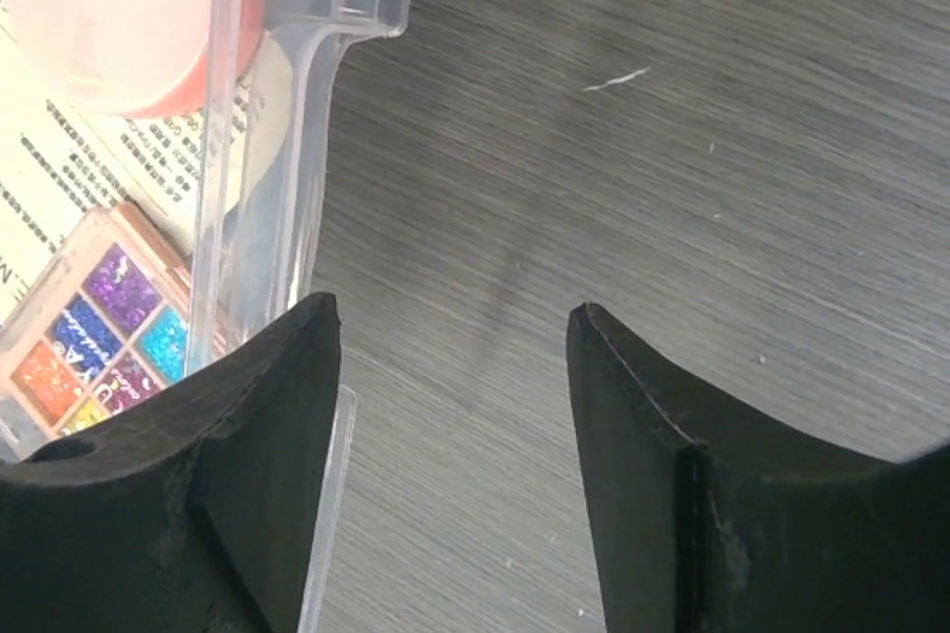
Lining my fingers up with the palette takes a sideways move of ninety millimetres to the left.
